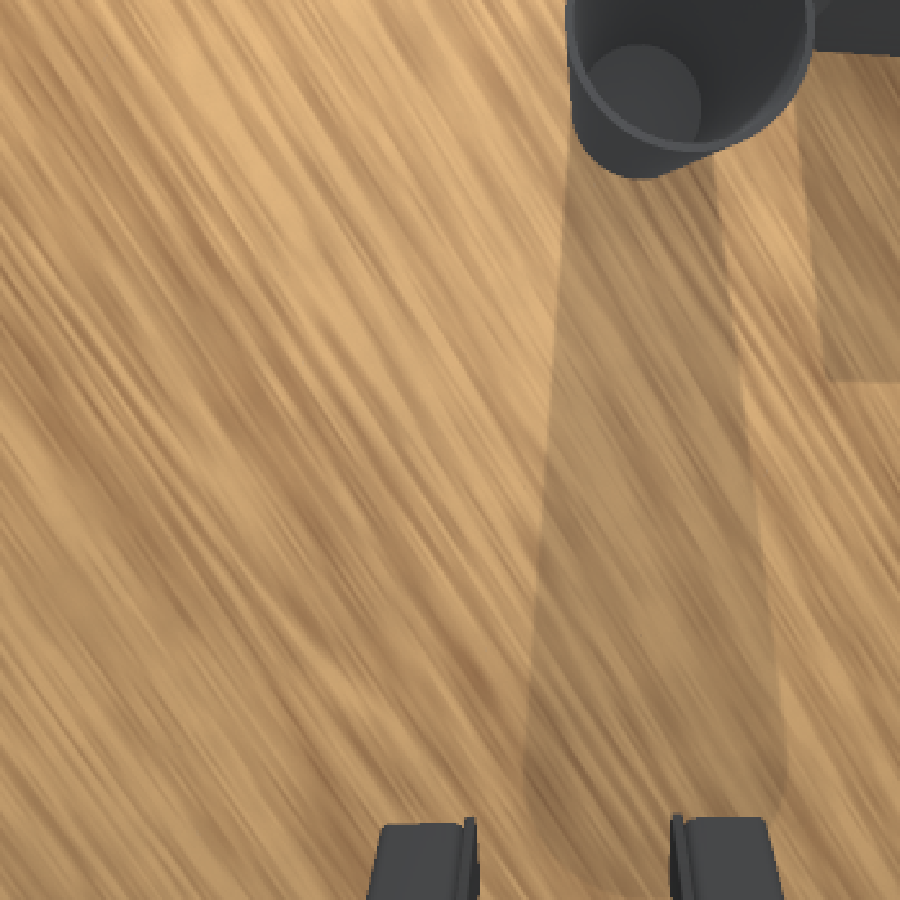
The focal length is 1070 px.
Question: How far am I from the cup, measured at the fingertips, in cm? Format: JSON
Answer: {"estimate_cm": 40.8}

Question: How far must the end effector travel sideways and vertically to aim directly at the spot at pixel (47, 114), in cm? Format: JSON Use signs: + is right and up.
Answer: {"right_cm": -21.9, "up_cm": 4.4}

Question: How far do I need to slide sideways to line up with the spot at pixel (767, 380), in cm? Format: JSON Count right as positive.
Answer: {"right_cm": 9.3}

Question: Please find the distance between the spot at pixel (661, 498) and the gripper's fingertips. Measure in cm. Format: JSON
Answer: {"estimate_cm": 35.8}

Question: Along the line the hand is pointing, how far ahead of the fingertips does the spot at pixel (47, 114) lie, in cm? Format: JSON
Answer: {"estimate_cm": 37.4}

Question: Along the approach axis only, how far from the fingertips to the spot at pixel (767, 380), in cm? Format: JSON
Answer: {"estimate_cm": 35.8}

